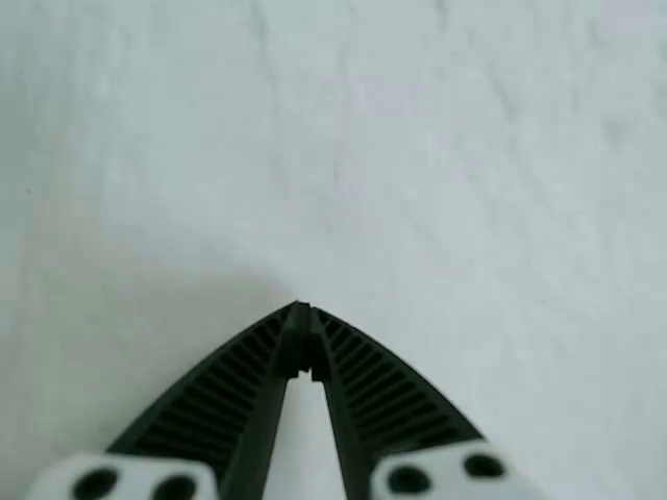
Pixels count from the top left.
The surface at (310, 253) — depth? Somewhere near 14.2 cm.
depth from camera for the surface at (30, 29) The surface at (30, 29) sits about 14.9 cm away.
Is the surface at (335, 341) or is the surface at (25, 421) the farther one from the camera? The surface at (25, 421) sits farther back.
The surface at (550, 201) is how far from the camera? I'd estimate 14.5 cm.
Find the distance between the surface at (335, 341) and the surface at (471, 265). Just about 5.4 cm.
